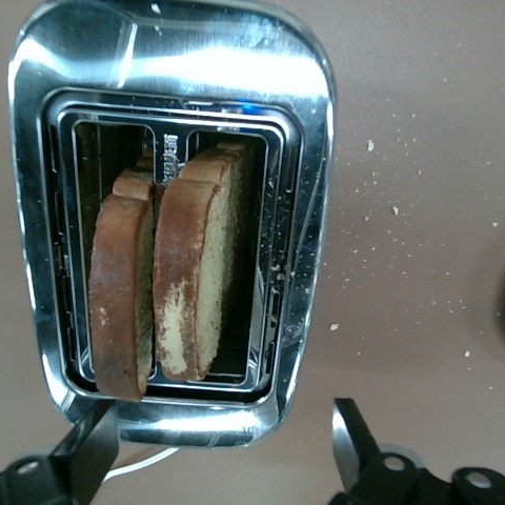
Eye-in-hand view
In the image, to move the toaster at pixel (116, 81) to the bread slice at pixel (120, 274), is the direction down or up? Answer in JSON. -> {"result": "down"}
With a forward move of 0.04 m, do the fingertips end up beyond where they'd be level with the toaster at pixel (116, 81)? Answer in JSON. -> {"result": true}
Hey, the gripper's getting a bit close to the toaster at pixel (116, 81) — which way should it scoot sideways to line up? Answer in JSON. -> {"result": "left"}
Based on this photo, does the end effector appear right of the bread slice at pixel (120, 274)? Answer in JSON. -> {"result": true}
